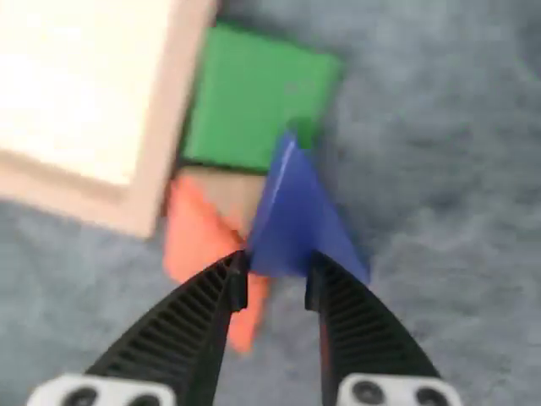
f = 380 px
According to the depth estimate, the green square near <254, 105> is 109 mm from the camera.
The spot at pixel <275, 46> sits 101 mm from the camera.
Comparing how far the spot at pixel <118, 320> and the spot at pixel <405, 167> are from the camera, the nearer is the spot at pixel <405, 167>.
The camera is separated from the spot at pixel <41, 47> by 106 mm.
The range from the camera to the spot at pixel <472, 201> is 122 mm.
